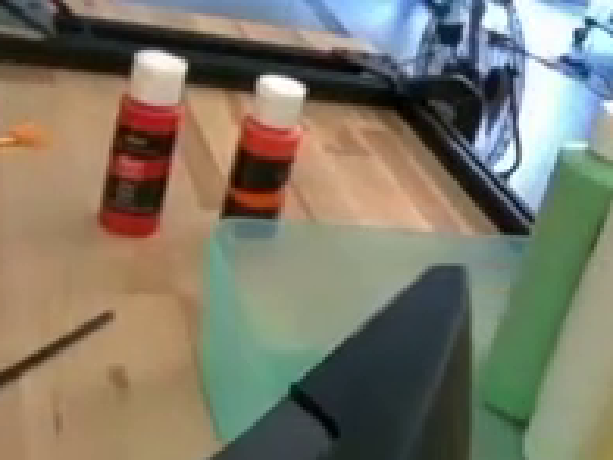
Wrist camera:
> I'd like the distance from the camera to the spot at pixel [373, 189].
A. 33 cm
B. 72 cm
C. 156 cm
D. 15 cm
B
> Tell me the distance between the camera and the spot at pixel [111, 333].
A. 23 cm
B. 11 cm
C. 50 cm
D. 110 cm
C
> Of the spot at pixel [201, 217] and the spot at pixel [236, 417], which is a longer way from the camera?
A. the spot at pixel [201, 217]
B. the spot at pixel [236, 417]
A
> In three-dimensional space, how far apart are the spot at pixel [111, 333] and the spot at pixel [345, 201]?
A. 22 cm
B. 7 cm
C. 13 cm
D. 39 cm
A
> Which one is more in the foreground, the spot at pixel [486, 29] or the spot at pixel [148, 367]?
A. the spot at pixel [148, 367]
B. the spot at pixel [486, 29]
A
> What's the depth of the spot at pixel [345, 201] in this frame?
A. 68 cm
B. 128 cm
A
> What distance is there between the spot at pixel [486, 29] and the spot at pixel [148, 367]?
A. 382 cm
B. 250 cm
B
